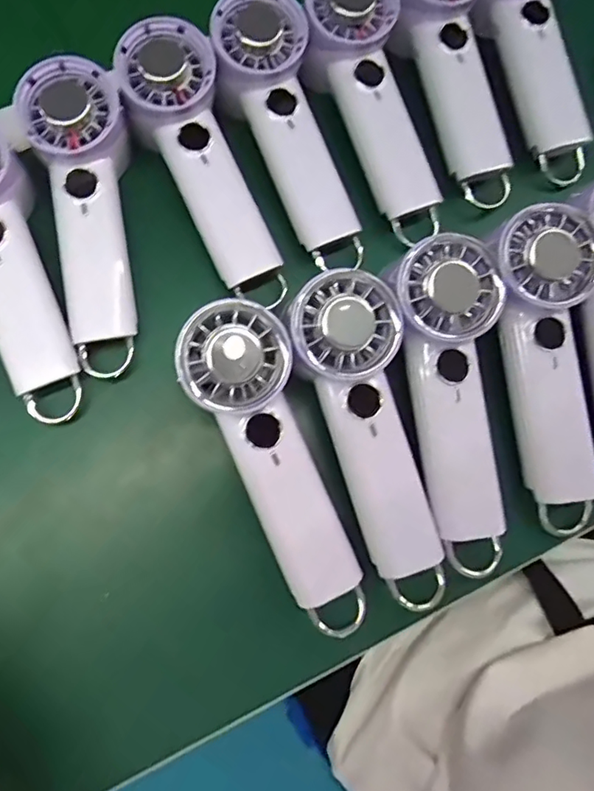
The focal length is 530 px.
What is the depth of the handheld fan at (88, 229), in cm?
33.7
